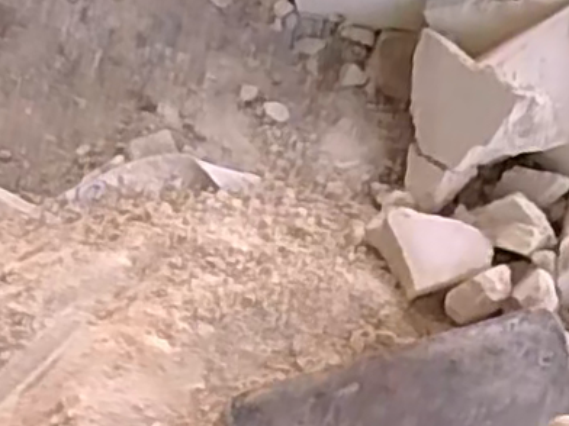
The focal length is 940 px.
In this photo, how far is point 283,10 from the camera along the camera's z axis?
90.7 centimetres

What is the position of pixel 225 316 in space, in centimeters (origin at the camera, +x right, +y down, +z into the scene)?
(-4.3, 7.6, 68.3)

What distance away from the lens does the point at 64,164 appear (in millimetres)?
840

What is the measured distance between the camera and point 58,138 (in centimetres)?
86.4

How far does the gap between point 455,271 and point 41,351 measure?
1.022ft

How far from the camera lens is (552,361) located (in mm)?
653

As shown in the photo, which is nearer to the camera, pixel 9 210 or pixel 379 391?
pixel 379 391

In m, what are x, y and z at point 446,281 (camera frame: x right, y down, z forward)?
(0.122, 0.052, 0.711)

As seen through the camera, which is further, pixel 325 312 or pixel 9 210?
pixel 9 210

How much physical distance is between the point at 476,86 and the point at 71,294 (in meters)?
0.356

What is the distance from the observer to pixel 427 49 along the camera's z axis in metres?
0.805

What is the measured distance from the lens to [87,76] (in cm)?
89.8

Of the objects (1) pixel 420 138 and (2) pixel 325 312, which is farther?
(1) pixel 420 138

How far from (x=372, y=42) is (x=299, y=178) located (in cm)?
17.4

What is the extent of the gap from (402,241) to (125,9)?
0.397 meters

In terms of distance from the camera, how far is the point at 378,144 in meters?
0.832

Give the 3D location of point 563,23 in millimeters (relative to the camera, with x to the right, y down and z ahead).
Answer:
(227, -154, 775)

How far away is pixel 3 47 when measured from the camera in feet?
3.014

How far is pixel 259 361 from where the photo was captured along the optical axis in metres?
0.677

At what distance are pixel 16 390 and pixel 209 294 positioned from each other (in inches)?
5.99

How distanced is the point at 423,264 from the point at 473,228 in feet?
0.193
